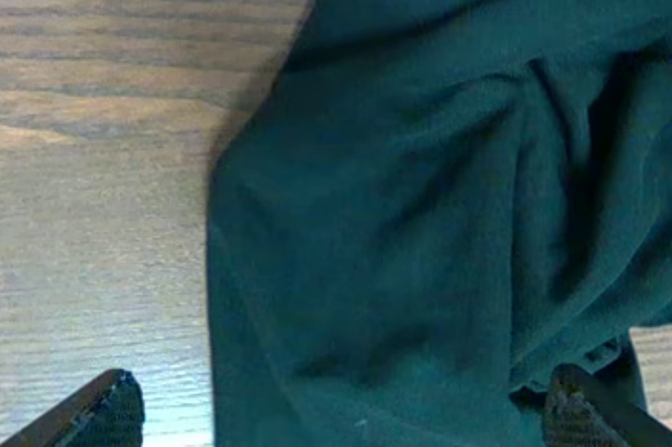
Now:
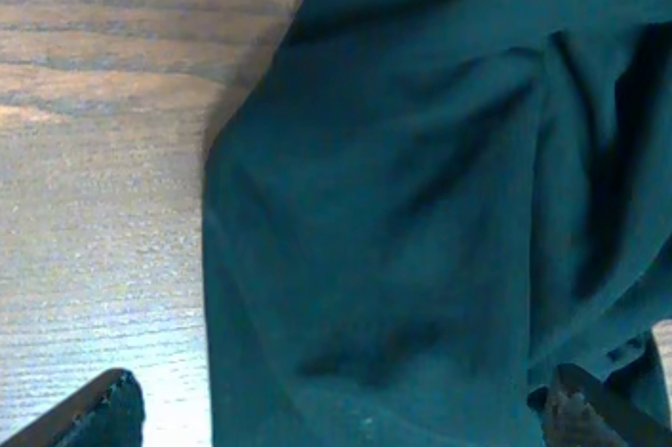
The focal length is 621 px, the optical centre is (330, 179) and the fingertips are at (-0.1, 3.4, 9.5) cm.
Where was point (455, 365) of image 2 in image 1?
[443, 366]
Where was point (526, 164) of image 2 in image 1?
[507, 180]
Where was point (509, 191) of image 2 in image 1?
[491, 204]
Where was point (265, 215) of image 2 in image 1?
[266, 228]
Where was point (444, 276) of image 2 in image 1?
[431, 283]
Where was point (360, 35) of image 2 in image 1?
[353, 62]
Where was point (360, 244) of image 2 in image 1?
[353, 254]
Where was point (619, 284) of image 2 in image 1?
[594, 289]
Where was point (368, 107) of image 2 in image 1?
[360, 128]
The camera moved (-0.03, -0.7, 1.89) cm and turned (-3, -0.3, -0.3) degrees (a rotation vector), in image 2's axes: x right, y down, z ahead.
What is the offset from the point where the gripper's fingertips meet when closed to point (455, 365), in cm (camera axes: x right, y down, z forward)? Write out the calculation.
Match in image 1: (443, 366)
Lens distortion: small
Corrected for the turn = (443, 366) rotated by (3, 0.3, 0.3) degrees = (444, 332)
Shift in y = 332 - 365 = -33 px
Pixels from centre = 332 - 179 = 153 px
Depth = (focal length * move down - pixels from centre * move ahead) / shift = (621 * (-0.7) - 153 * 1.89) / (-33) = (-434.7 - 289.17) / (-33) = -723.87 / (-33) = 21.9 cm
Right of the camera = (x - centre x) * depth / focal length = (455 - 330) * 21.9 / 621 = 4.4 cm
Down from the camera = (y - centre y) * depth / focal length = (365 - 179) * 21.9 / 621 = 6.6 cm
From the fingertips = (right, down, depth) - fingertips = (4.4, 6.6, 21.9) - (-0.1, 3.4, 9.5) = (4.5, 3.2, 12.4) cm
Would closing now pinch that exact spot? no
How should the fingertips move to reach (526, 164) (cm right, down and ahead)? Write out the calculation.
Match in image 1: (507, 180)
Lens distortion: small
Corrected for the turn = (507, 180) rotated by (3, 0.3, 0.3) degrees = (511, 148)
Shift in y = 148 - 164 = -16 px
Pixels from centre = 148 - 179 = -31 px
Depth = (focal length * move down - pixels from centre * move ahead) / shift = (621 * (-0.7) - (-31) * 1.89) / (-16) = (-434.7 - (-58.59)) / (-16) = -376.11 / (-16) = 23.5 cm
Right of the camera = (x - centre x) * depth / focal length = (526 - 330) * 23.5 / 621 = 7.4 cm
Down from the camera = (y - centre y) * depth / focal length = (164 - 179) * 23.5 / 621 = -0.6 cm
From the fingertips = (right, down, depth) - fingertips = (7.4, -0.6, 23.5) - (-0.1, 3.4, 9.5) = (7.5, -4.0, 14.0) cm
Would closing now pinch that exact spot? no
